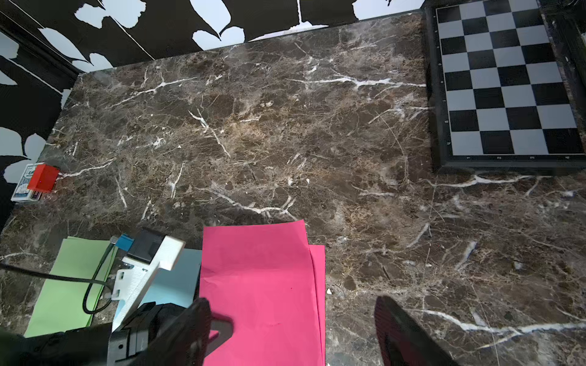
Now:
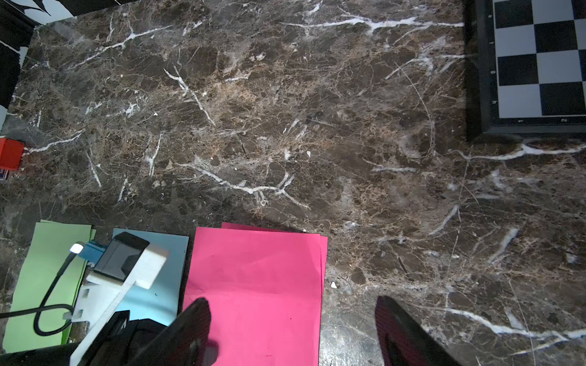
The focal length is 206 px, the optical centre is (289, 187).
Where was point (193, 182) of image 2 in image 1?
[209, 204]
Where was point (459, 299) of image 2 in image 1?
[433, 301]
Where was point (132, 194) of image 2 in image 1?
[154, 214]
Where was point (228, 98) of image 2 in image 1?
[242, 135]
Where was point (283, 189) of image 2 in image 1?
[286, 210]
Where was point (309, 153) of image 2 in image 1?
[308, 180]
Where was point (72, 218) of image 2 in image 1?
[97, 234]
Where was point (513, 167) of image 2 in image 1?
[469, 192]
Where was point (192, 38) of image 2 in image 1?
[213, 87]
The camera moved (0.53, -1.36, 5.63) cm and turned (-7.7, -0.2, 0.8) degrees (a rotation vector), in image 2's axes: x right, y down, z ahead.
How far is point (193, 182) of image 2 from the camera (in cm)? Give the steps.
Same point in image 1: (209, 204)
Lens distortion: small
Corrected for the turn = (209, 204) rotated by (7.7, 0.2, -0.8) degrees = (210, 177)
Shift in x = 210 - 193 = 17 px
Pixels from centre = 210 - 289 = -79 px
Depth = (focal length * move right - pixels from centre * move ahead) / shift = (206 * 0.53 - (-79) * 5.63) / 17 = (109.18 - (-444.77)) / 17 = 553.95 / 17 = 32.6 cm
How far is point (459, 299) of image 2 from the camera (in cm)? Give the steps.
Same point in image 1: (433, 301)
Lens distortion: small, but non-square pixels can throw off triangulation
Depth ~ 21.1 cm
